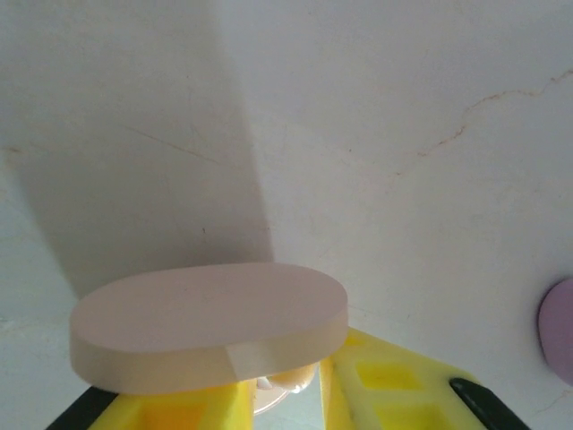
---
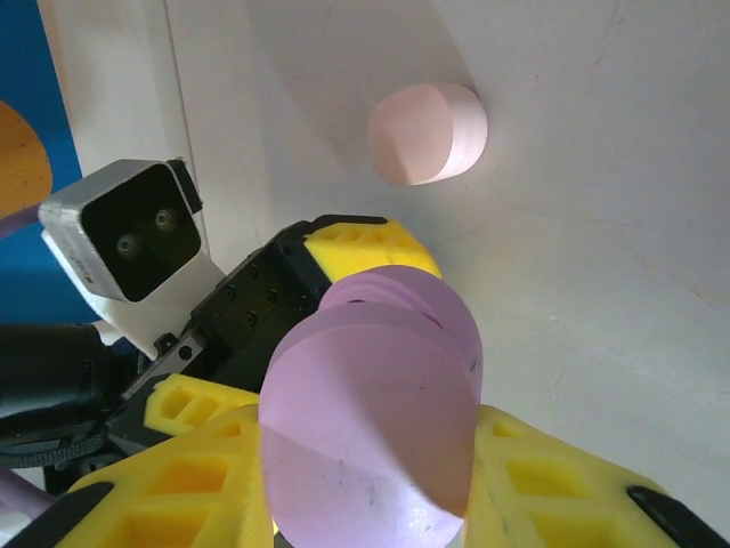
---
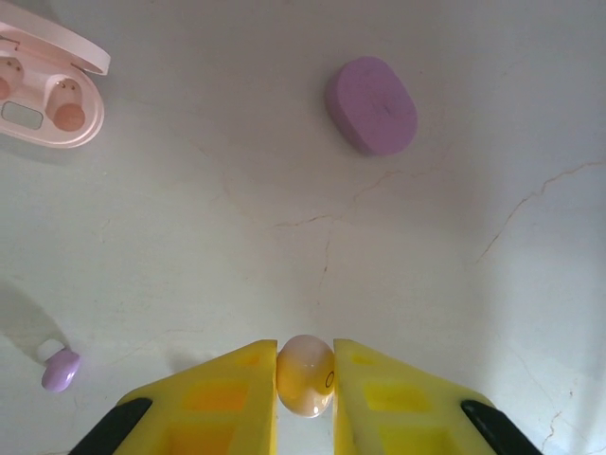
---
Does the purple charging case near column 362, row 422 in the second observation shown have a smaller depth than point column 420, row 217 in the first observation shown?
yes

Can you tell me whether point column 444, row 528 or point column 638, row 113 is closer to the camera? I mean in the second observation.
point column 444, row 528

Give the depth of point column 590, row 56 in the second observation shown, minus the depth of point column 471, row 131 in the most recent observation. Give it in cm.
-12

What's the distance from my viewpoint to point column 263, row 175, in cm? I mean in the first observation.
11

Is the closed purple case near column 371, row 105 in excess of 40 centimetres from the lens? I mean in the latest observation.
no

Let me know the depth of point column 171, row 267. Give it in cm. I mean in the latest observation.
22

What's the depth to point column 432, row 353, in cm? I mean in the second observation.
8

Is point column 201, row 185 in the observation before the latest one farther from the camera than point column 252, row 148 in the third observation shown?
yes

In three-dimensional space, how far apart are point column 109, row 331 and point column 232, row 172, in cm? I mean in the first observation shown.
6

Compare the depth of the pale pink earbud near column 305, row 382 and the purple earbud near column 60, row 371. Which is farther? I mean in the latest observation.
purple earbud

